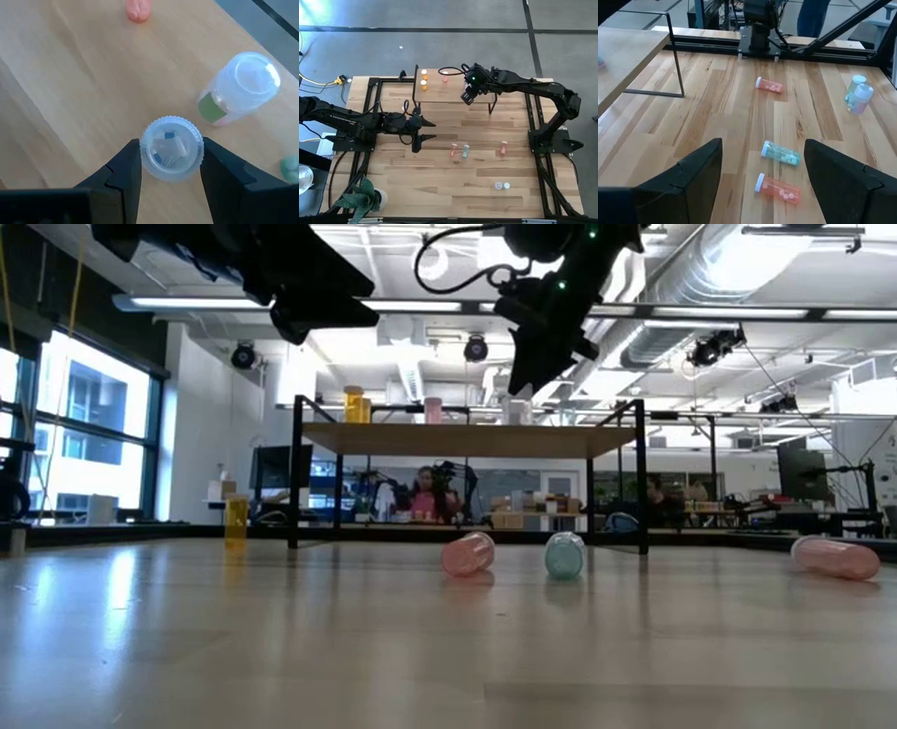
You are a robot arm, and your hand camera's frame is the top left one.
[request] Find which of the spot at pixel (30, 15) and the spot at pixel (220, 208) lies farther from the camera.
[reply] spot at pixel (30, 15)
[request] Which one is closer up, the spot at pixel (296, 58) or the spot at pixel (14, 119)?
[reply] spot at pixel (14, 119)
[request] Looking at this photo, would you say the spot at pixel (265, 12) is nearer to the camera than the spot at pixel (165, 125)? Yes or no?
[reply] No
